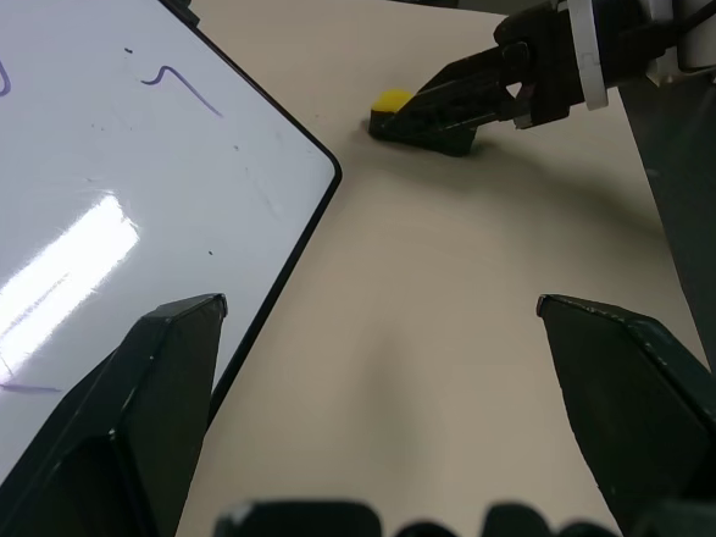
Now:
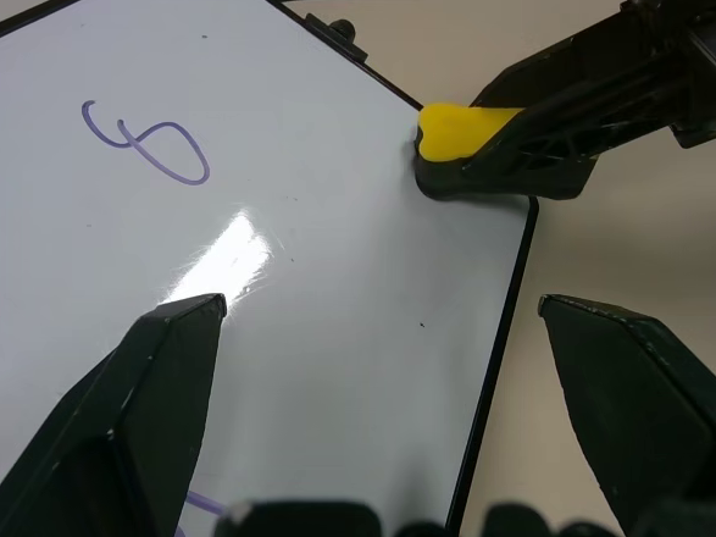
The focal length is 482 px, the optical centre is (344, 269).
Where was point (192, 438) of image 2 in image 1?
on the gripper
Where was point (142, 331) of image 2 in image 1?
on the gripper
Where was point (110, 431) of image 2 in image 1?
on the gripper
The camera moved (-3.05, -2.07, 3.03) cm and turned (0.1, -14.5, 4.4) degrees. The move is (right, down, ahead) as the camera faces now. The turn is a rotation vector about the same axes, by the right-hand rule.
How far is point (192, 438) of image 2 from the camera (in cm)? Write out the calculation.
Match in image 1: it moves with the camera, so can't triangulate
Depth ≈ 8.3 cm
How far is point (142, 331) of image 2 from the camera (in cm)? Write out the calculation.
Match in image 1: it moves with the camera, so can't triangulate
Depth ≈ 7.6 cm
